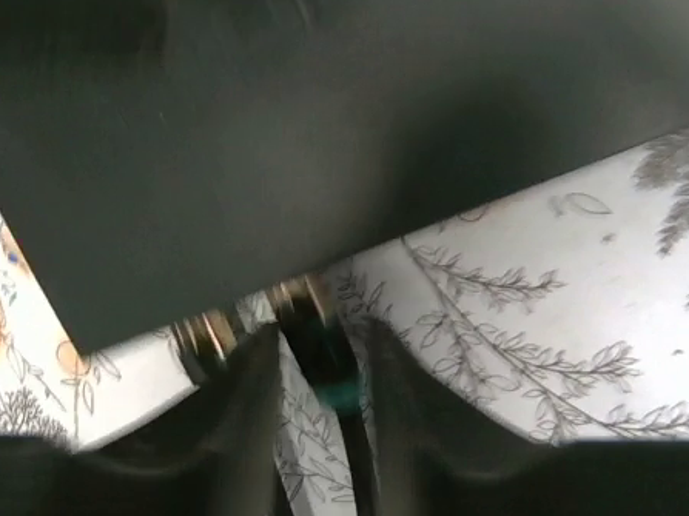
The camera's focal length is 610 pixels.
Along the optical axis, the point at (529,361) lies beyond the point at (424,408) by 5cm.
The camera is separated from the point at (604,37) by 10cm.
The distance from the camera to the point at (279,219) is 13cm.
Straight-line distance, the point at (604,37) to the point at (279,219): 7cm.
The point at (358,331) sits 15cm from the camera.
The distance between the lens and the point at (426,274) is 15cm.
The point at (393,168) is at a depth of 12cm.
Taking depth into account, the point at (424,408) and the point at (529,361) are 6cm apart.
